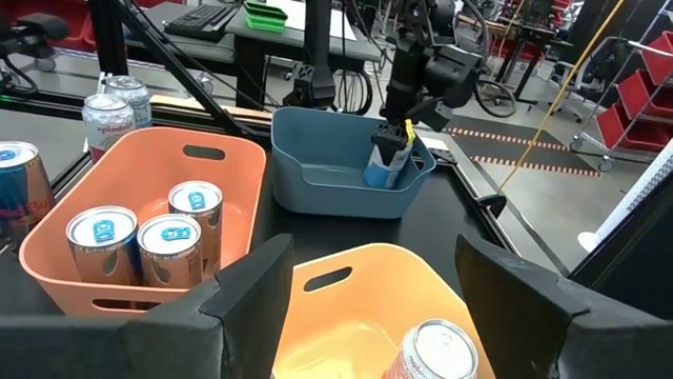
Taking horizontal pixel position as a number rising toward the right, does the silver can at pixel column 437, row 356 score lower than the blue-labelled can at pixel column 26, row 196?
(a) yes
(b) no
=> (b)
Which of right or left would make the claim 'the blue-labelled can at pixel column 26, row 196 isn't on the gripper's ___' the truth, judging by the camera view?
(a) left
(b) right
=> (b)
